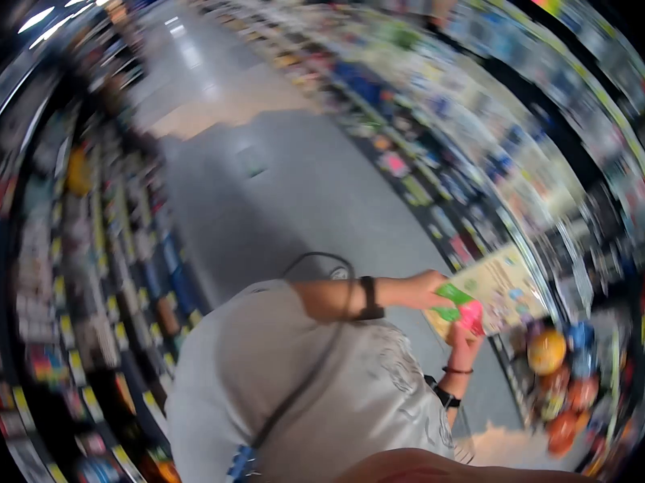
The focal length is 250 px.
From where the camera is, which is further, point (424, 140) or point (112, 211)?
point (424, 140)

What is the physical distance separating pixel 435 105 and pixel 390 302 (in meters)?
0.972

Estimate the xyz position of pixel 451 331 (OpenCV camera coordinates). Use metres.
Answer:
(0.253, 0.174, 0.413)

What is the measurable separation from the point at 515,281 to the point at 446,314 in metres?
0.154

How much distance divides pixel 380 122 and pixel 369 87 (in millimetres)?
229

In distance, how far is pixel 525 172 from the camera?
732 mm

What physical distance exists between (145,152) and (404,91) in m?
1.849

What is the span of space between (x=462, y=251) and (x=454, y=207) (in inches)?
11.42

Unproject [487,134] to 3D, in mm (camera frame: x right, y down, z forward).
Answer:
(702, -457, 808)

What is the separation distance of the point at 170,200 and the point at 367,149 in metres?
1.483

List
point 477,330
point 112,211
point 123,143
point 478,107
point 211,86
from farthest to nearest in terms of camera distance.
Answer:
point 211,86
point 123,143
point 112,211
point 478,107
point 477,330

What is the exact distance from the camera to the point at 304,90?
1.684 m

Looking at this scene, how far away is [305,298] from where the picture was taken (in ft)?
1.430

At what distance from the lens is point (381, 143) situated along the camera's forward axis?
1467 mm

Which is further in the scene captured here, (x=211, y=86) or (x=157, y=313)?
(x=211, y=86)

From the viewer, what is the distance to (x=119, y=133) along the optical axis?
1.156m

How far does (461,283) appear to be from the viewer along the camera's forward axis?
369 millimetres

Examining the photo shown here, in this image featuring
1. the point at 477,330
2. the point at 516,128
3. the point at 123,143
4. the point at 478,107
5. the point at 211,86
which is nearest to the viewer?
the point at 477,330

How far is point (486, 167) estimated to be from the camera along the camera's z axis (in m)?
0.859

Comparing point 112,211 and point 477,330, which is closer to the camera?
point 477,330

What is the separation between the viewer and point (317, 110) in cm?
167.9

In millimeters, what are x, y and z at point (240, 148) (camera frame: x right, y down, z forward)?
(-605, -696, 1691)

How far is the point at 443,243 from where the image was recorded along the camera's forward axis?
1.394 metres
